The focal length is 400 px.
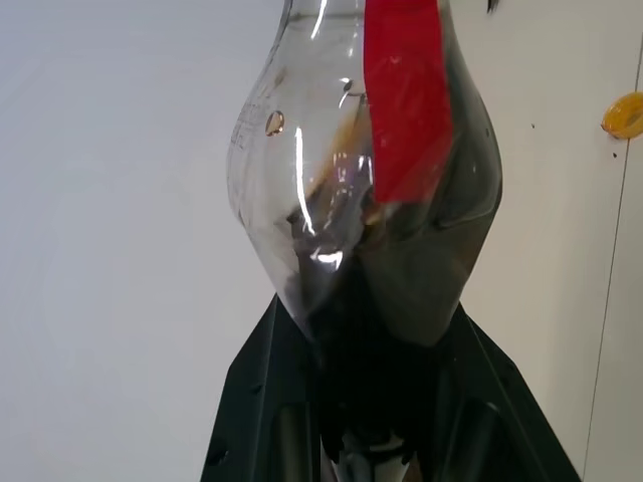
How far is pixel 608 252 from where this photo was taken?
10.35 inches

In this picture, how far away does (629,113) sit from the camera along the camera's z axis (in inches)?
11.13

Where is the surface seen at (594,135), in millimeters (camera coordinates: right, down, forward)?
(211, -85, 302)

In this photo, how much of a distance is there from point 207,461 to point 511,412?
0.05 meters

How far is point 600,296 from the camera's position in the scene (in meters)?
0.26

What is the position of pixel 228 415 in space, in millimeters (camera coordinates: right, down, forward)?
(-14, 26, 60)

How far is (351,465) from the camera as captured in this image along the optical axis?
0.07 metres

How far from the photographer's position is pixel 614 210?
0.27 meters

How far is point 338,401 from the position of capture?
67 mm

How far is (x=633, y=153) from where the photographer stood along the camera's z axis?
0.27m

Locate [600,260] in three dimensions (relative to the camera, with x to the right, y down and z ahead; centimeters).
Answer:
(19.0, 1.0, 26.6)

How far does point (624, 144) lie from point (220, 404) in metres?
0.34

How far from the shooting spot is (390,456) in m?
0.07

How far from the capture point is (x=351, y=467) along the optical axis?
0.07 meters
